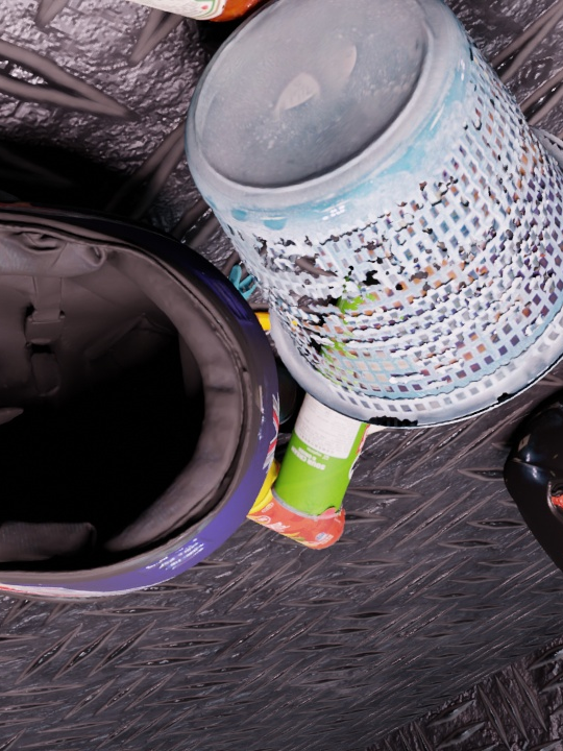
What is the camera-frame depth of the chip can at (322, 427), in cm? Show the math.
Opposite edges: (276, 305), (281, 503)
Real span across the view ≈ 18.2 cm
Span in the image = √((281 - 276)² + (503 - 305)²) = 198 px
Focal length ≈ 960 px
Depth = focal length · real span / span in the image = 960 · 18.2 / 198 = 88.2 cm
